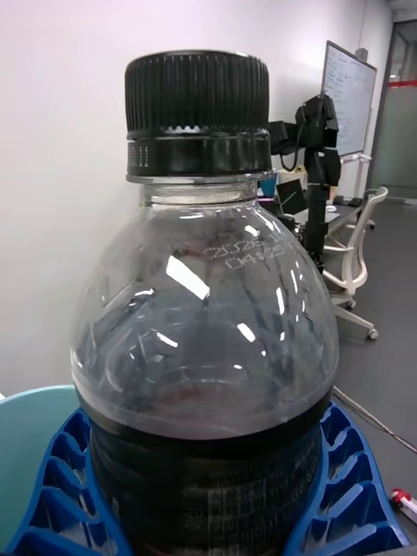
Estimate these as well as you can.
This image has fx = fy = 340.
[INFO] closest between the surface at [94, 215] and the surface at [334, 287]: the surface at [94, 215]
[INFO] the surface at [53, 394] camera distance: 0.31 m
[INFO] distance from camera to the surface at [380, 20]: 4.38 m
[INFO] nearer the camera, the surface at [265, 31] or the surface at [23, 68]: the surface at [23, 68]
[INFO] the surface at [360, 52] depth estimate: 3.93 m
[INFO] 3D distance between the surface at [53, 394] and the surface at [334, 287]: 1.91 m
